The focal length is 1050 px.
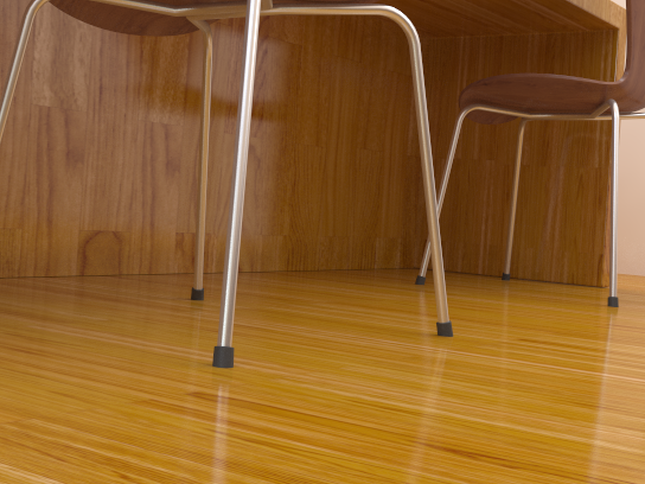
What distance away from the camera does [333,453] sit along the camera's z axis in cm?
59

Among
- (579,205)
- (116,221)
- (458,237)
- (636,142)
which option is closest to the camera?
(116,221)

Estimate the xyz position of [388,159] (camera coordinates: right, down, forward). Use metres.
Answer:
(0.15, -0.19, 2.43)

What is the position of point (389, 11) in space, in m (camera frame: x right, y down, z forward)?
(0.07, -0.25, 1.15)

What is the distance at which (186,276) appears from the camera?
1777 mm

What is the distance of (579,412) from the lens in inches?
31.0

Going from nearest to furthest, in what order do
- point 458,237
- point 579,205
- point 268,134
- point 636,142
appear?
point 268,134, point 579,205, point 458,237, point 636,142

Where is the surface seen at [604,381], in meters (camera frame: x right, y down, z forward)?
(0.24, 0.12, 0.95)

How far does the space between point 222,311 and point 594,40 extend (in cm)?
170

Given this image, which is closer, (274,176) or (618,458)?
(618,458)

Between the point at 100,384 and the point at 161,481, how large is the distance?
24 cm

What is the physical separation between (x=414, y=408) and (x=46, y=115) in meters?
0.98

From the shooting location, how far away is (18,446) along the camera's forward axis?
0.54 meters

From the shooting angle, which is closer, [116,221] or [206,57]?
[206,57]

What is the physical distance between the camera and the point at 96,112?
5.35 feet

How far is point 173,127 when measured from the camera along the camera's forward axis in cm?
179

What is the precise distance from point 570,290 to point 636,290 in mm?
240

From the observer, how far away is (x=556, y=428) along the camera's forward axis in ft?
2.36

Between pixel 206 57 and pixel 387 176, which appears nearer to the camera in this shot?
pixel 206 57

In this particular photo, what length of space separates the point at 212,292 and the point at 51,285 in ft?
0.76

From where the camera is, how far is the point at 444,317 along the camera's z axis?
120cm

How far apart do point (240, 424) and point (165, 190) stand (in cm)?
118

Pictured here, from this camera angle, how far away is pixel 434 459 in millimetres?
599
